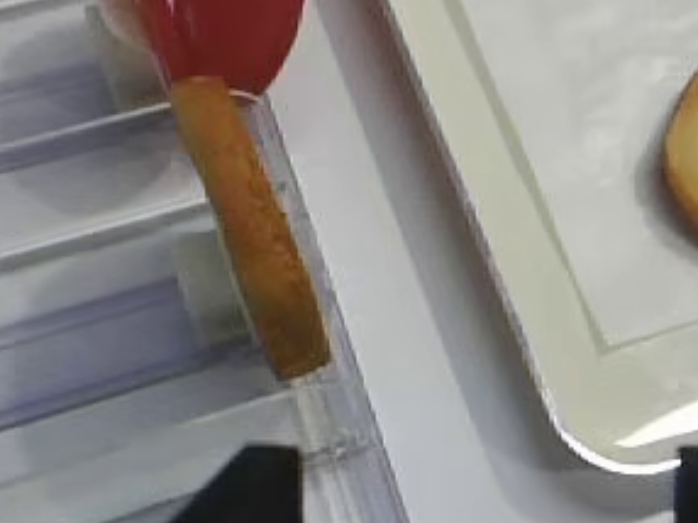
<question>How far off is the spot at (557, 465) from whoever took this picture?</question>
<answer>About 398 millimetres.</answer>
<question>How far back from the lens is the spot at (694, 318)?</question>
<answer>About 417 millimetres.</answer>
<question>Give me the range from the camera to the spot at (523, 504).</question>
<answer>About 393 millimetres.</answer>
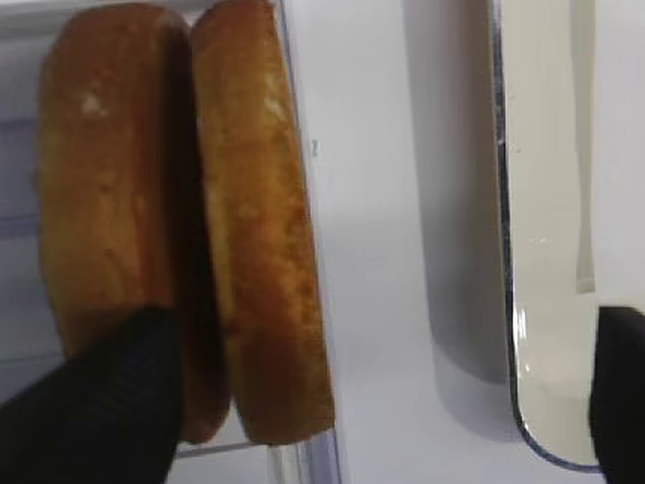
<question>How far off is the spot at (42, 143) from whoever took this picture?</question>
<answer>About 130 millimetres.</answer>
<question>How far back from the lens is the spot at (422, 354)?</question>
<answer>About 249 millimetres.</answer>
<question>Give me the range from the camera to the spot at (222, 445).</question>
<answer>About 258 millimetres.</answer>
